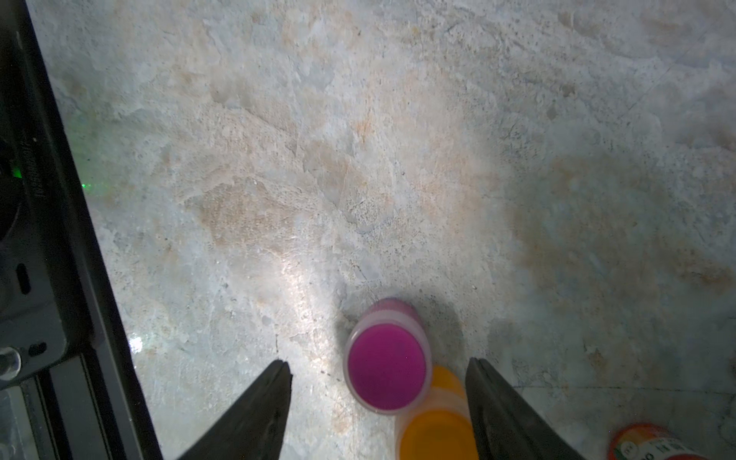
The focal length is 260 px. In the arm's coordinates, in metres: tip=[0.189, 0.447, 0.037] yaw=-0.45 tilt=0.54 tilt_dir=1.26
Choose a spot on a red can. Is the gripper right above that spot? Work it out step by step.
Red can: at (652, 441)
Spot straight below the gripper: (375, 372)
Offset right in the image: about 0.113 m
Offset up in the image: about -0.030 m
Image right, in the arm's axes = (cos(yaw), sin(yaw)) = (cos(-0.45), sin(-0.45)) = (0.900, -0.435)
Image up, in the arm's axes = (-sin(yaw), cos(yaw)) = (0.435, 0.900)
Move = offset right * image right + offset up * image up = 0.113 * (0.900, -0.435) + (-0.030) * (0.435, 0.900) = (0.089, -0.076) m
Goal = tip + move = (0.189, 0.447) + (0.089, -0.076) = (0.278, 0.371) m
Length of the move = sqrt(0.089^2 + (-0.076)^2) = 0.117 m
Lined up (within 0.02 m)? 0.117 >= 0.02, so no
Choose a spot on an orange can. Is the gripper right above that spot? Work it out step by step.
Orange can: at (436, 422)
Spot straight below the gripper: (375, 372)
Offset right in the image: about 0.022 m
Offset up in the image: about -0.016 m
Image right, in the arm's axes = (cos(yaw), sin(yaw)) = (cos(-0.45), sin(-0.45)) = (0.900, -0.435)
Image up, in the arm's axes = (-sin(yaw), cos(yaw)) = (0.435, 0.900)
Move = offset right * image right + offset up * image up = 0.022 * (0.900, -0.435) + (-0.016) * (0.435, 0.900) = (0.013, -0.024) m
Goal = tip + move = (0.189, 0.447) + (0.013, -0.024) = (0.202, 0.423) m
Length of the move = sqrt(0.013^2 + (-0.024)^2) = 0.027 m
Lined up (within 0.02 m)? 0.027 >= 0.02, so no
